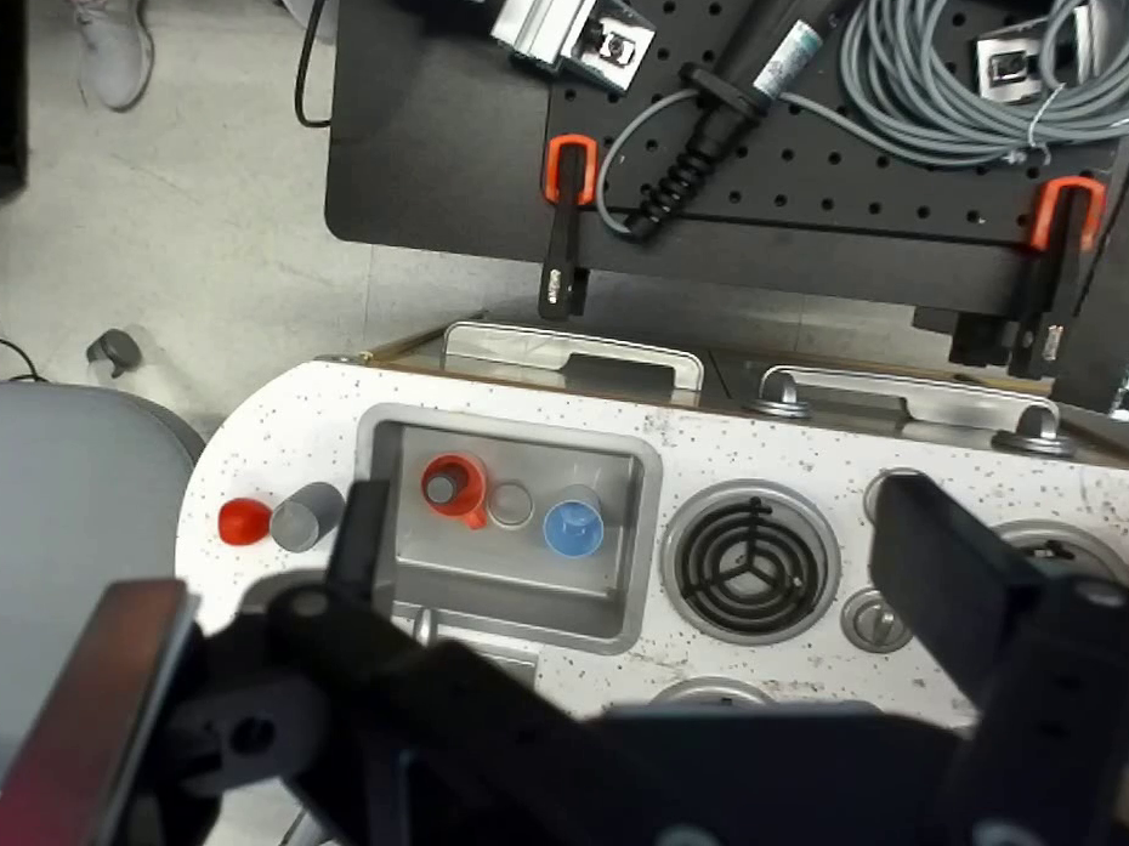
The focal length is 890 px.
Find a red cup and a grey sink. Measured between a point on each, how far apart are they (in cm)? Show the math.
Red cup: pixel (474, 487), depth ~ 74.7 cm
Grey sink: pixel (499, 586), depth ~ 79.7 cm
Difference in the image plane ~ 9.6 cm
Depth difference = 79.7 - 74.7 = 5.0 cm
Straight-line distance = sqrt(difference in the image plane**2 + depth difference**2) = sqrt(9.6**2 + 5.0**2) = 10.8 cm
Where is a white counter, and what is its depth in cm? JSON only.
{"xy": [731, 448], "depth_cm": 68.0}
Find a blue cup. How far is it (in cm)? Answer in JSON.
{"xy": [573, 528], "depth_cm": 71.0}
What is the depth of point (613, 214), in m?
0.558
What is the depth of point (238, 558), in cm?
81.0
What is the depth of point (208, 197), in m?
1.373
